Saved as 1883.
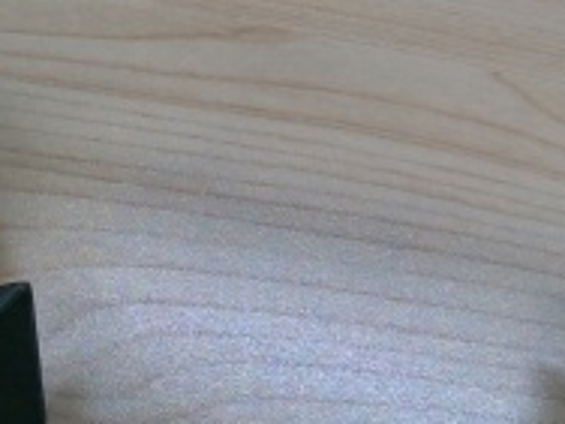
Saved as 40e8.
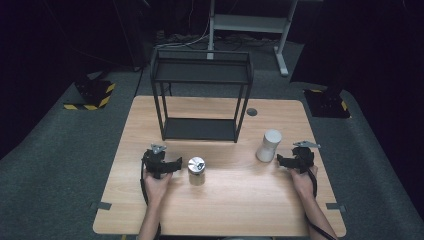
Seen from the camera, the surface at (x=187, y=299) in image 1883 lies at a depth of 14.4 centimeters.
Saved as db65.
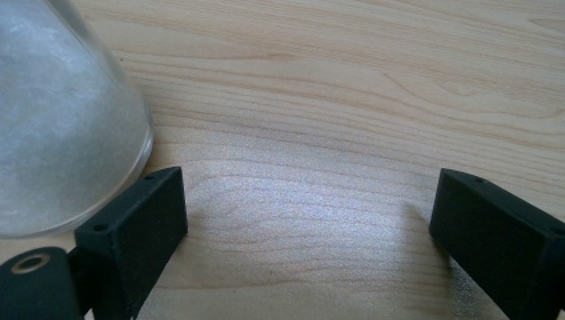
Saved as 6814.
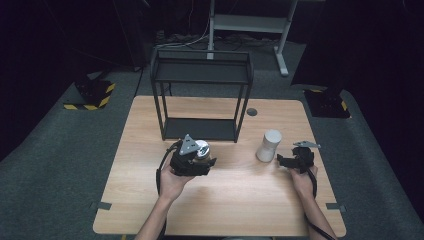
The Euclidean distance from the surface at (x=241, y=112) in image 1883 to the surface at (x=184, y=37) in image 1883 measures 3.1 centimeters.
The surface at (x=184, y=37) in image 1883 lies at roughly 18.7 centimeters from the camera.
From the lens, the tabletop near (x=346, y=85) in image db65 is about 17.5 centimeters away.
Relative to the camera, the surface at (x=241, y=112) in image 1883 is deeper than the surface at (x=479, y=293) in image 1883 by 2.5 centimeters.
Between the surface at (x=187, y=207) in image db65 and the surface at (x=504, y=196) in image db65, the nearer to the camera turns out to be the surface at (x=504, y=196) in image db65.
